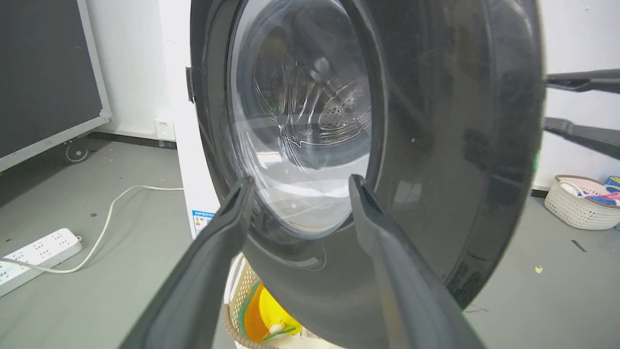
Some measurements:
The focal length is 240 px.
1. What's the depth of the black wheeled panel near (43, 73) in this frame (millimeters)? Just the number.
748
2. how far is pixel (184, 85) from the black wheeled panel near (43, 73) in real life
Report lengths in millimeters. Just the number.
746
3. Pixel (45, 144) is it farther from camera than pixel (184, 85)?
Yes.
